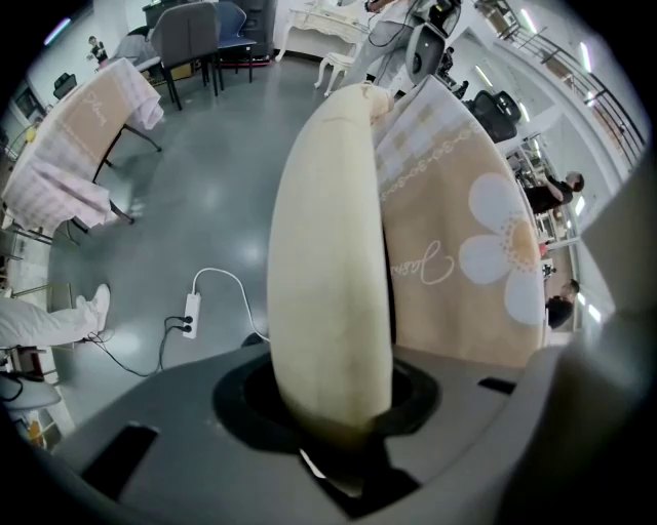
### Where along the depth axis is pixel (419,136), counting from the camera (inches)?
about 7.9in

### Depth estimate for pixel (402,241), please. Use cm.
about 26.8cm

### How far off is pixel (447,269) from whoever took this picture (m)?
about 0.188m

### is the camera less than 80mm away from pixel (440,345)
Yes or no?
no

